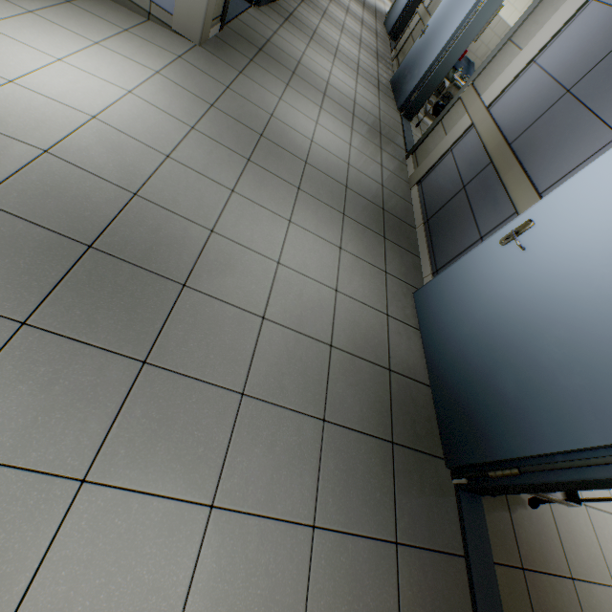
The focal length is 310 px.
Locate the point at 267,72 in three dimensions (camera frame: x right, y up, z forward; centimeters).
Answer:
(-48, 292, 382)

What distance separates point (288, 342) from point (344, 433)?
63cm

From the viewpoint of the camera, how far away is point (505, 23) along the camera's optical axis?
7.04 metres

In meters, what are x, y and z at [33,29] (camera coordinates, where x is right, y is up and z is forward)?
(-2.11, 2.15, 2.38)

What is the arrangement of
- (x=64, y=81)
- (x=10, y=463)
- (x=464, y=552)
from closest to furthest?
(x=10, y=463)
(x=464, y=552)
(x=64, y=81)

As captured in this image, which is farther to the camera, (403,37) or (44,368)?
(403,37)

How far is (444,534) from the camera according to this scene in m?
1.76

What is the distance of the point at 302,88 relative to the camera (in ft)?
13.5

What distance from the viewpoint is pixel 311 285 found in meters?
2.27

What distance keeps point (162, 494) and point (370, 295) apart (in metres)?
1.93

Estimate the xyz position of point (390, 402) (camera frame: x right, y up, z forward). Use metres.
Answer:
(0.57, -0.65, 2.07)

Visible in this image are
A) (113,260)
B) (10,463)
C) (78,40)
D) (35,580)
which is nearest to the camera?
(35,580)

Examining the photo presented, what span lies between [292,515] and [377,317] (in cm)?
149

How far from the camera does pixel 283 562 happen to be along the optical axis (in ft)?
4.33

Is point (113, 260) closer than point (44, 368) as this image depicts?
No

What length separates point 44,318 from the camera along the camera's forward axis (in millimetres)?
1353

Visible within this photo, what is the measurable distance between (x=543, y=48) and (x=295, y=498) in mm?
4282

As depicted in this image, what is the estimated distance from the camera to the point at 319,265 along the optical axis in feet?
7.98

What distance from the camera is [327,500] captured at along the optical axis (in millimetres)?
1541

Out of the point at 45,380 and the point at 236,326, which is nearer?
the point at 45,380

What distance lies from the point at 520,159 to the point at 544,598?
3.13m

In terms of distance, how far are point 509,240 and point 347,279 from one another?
1147 millimetres

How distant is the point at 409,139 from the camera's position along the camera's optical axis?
5.16 meters
